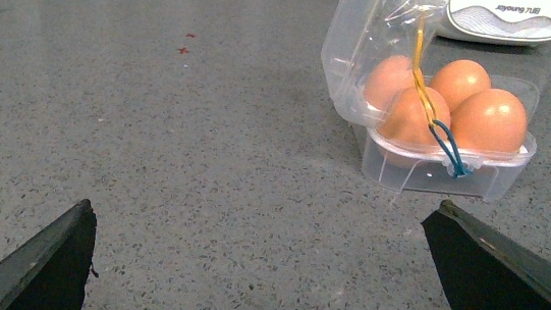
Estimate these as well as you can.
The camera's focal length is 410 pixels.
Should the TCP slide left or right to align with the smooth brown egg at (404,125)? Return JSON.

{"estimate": "right"}

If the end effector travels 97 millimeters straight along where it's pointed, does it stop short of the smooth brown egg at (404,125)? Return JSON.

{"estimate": true}

